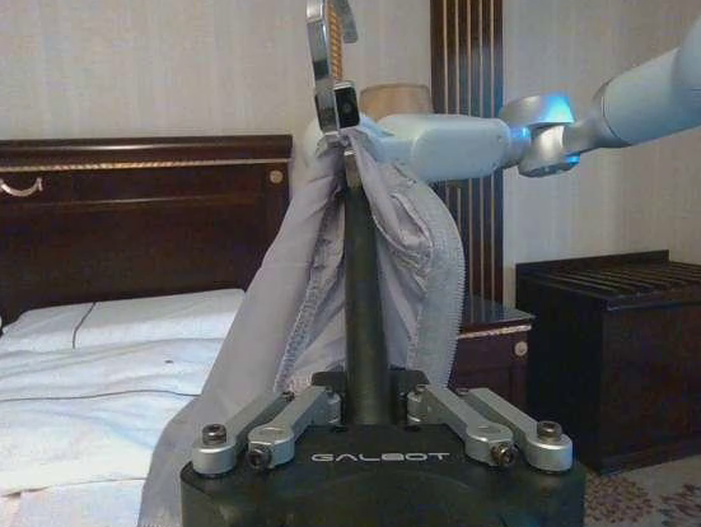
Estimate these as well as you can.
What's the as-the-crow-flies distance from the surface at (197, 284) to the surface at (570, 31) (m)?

1.80

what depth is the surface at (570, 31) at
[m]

2.07

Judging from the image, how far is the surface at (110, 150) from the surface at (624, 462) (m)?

2.03

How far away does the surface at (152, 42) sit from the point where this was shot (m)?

1.65

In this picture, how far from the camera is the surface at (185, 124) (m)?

1.71

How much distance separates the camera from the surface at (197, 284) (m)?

1.73

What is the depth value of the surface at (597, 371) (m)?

1.70

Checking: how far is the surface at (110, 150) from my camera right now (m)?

1.60

